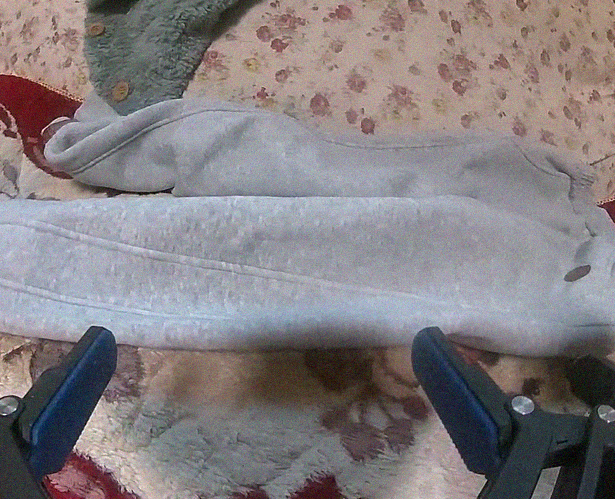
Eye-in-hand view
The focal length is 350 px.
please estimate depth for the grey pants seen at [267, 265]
The grey pants seen at [267, 265] sits about 9.2 inches away.
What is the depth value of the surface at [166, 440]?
Around 6.4 inches.
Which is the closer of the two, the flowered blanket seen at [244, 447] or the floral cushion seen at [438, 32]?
The nearer one is the flowered blanket.
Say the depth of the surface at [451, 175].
Looks like 16.6 inches.
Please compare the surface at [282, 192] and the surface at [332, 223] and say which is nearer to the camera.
The surface at [332, 223], it seems.
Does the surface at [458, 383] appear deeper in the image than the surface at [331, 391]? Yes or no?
no
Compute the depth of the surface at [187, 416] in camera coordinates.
Maybe 6.9 inches.
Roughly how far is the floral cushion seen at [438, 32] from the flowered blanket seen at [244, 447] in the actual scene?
Roughly 20.9 inches in a straight line.
